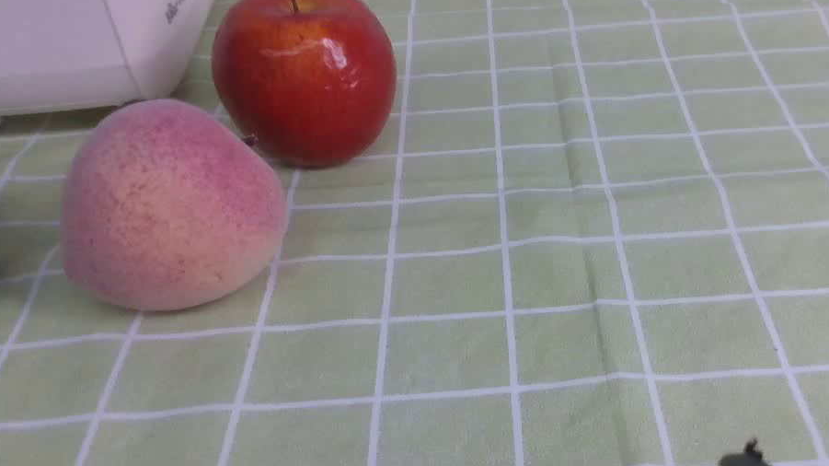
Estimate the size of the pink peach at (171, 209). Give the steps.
Actual span ~ 7.7 cm
Endpoints: (114, 304), (223, 125)
Span in the image = sqrt((223 - 114)**2 + (304 - 125)**2) = 210 px
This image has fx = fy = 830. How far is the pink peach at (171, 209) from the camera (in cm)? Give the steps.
Distance = focal length * actual span / span in the image = 830 * 7.7 / 210 = 30.4 cm
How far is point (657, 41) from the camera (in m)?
0.476
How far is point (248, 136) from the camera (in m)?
0.383
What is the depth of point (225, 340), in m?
0.315
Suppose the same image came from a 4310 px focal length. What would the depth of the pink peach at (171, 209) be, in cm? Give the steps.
Distance = focal length * actual span / span in the image = 4310 * 7.7 / 210 = 158.0 cm
